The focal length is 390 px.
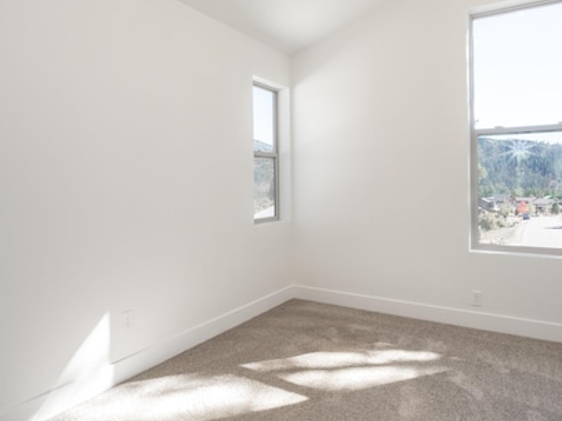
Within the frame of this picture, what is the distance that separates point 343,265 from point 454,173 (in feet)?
4.65

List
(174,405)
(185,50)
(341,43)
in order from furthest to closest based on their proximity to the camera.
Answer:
(341,43) → (185,50) → (174,405)

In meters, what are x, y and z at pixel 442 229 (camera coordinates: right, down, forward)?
(1.40, 0.16, 3.23)

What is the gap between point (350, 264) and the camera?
3.82m

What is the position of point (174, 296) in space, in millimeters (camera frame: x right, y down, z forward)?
(-750, 602, 2933)

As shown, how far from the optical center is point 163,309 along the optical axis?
286cm

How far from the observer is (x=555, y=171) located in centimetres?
282

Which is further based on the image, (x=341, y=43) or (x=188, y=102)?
(x=341, y=43)

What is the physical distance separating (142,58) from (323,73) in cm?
184

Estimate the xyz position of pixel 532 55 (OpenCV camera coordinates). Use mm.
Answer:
(2021, -1244, 2823)

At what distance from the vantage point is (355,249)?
377 centimetres

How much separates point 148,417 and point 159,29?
2.39m

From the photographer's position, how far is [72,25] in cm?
223

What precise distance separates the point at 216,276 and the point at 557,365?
2527 mm

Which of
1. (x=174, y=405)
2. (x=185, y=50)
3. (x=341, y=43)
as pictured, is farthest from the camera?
(x=341, y=43)

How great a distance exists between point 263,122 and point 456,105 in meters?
1.86

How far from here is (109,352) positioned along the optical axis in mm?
2538

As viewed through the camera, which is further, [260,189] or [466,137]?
[260,189]

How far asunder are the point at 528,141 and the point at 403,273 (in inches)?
60.8

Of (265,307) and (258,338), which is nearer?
(258,338)

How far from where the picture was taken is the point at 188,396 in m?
2.38

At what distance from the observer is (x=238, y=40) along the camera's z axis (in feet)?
11.0

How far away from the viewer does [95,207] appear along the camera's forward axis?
2.42m
